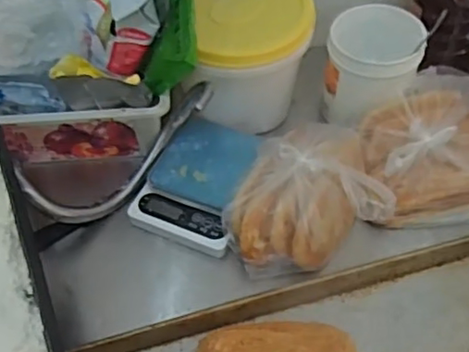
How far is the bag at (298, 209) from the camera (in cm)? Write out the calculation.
Endpoints: (228, 238), (364, 152)
Real size ≈ 18.8 cm
Apparent size = √((364 - 228)² + (238 - 152)²) = 161 px
Focal length ≈ 610 px
Distance from the camera = focal length × real size / apparent size = 610 × 18.8 / 161 = 71.2 cm
